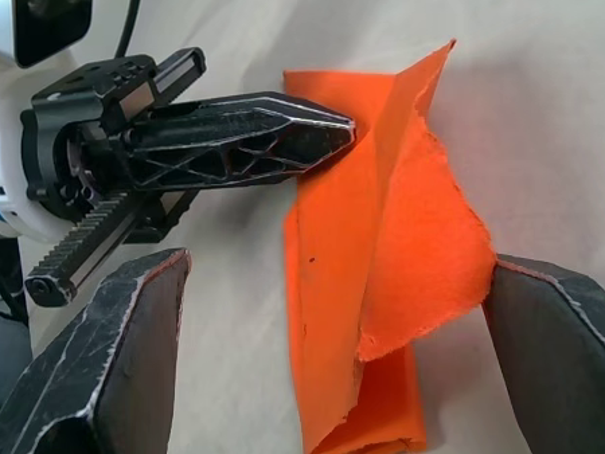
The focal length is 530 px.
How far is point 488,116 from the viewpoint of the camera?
131 mm

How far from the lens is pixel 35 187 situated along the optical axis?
0.181m

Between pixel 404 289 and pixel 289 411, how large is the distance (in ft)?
0.239

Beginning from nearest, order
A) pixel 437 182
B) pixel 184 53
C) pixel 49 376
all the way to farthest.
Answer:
pixel 49 376 < pixel 437 182 < pixel 184 53

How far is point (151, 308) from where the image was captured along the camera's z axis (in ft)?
0.259

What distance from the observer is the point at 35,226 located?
0.617 feet

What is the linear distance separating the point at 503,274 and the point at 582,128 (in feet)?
0.128

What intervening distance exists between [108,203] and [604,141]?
151 millimetres

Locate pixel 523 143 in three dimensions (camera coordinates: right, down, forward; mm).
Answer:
(51, -19, 120)

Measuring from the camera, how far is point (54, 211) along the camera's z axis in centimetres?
18.8

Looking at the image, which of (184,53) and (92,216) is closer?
(92,216)

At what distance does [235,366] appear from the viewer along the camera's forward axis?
182 mm

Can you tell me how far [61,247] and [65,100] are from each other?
0.049 meters

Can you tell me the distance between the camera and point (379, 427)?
0.389 feet

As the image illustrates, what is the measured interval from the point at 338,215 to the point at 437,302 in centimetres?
6.5

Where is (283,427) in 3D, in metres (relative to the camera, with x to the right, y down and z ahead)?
(-0.006, 0.058, 0.156)

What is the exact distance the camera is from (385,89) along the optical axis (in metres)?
0.164

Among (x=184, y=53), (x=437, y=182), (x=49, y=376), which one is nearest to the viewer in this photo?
(x=49, y=376)

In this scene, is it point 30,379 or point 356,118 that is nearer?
point 30,379

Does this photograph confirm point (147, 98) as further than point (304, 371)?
Yes

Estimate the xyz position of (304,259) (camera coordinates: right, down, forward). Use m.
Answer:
(0.001, 0.010, 0.166)

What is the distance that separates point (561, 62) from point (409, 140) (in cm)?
4.1

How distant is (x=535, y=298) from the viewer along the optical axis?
0.293 ft
